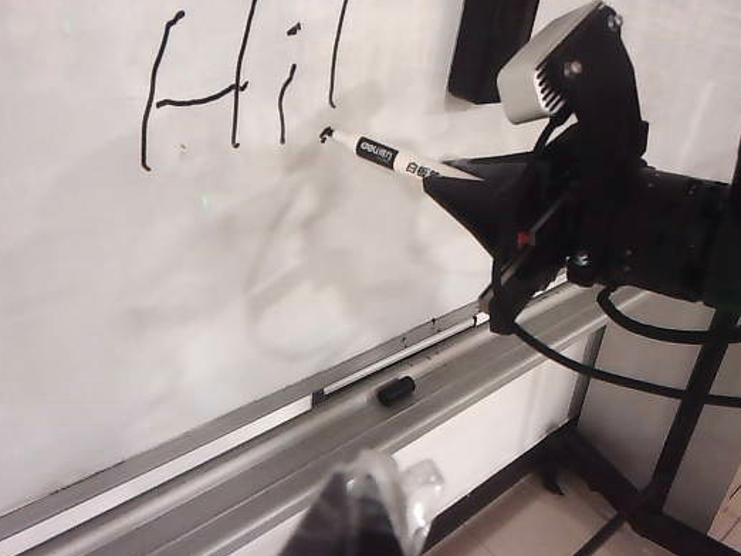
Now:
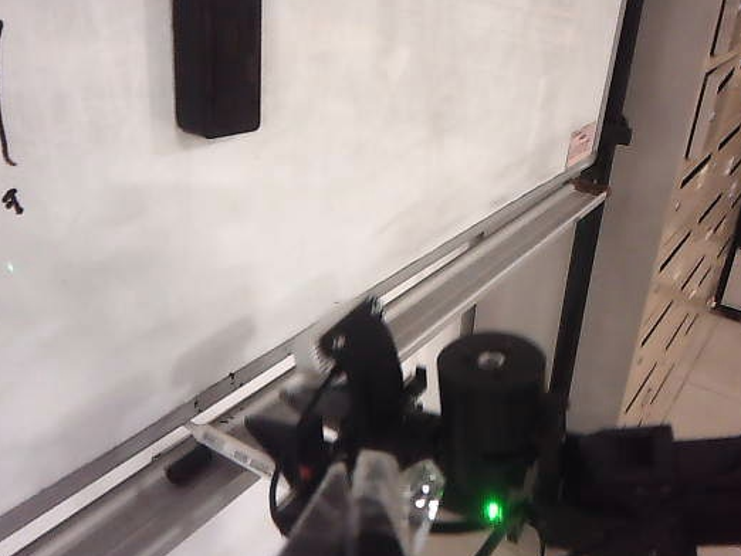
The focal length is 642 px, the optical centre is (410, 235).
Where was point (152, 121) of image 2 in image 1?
[431, 82]
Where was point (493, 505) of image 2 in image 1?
moved
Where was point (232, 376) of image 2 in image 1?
[433, 321]
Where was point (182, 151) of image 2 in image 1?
[445, 112]
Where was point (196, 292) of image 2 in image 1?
[425, 241]
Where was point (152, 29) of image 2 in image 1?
[450, 1]
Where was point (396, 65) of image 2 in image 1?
hidden
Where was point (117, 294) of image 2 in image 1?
[372, 230]
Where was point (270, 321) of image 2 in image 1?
[469, 280]
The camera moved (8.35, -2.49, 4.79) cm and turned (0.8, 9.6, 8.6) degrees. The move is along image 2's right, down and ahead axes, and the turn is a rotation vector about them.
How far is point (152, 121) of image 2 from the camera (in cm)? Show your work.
In image 1: (431, 82)
Lens distortion: small
Without the rotation = (431, 82) rotated by (-0.8, -9.6, -8.6) degrees = (301, 96)
Disparity in x = 301 - 152 = 149 px
Pixels from centre = 301 - 410 = -109 px
Depth = (focal length * move right - pixels from centre * move ahead) / disparity = (642 * 8.35 - (-109) * 4.79) / 149 = (5360.7 - (-522.11)) / 149 = 5882.81 / 149 = 39.5 cm
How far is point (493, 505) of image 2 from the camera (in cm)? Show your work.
In image 1: it moved, so can't triangulate
Depth by eye ≈ 35.3 cm
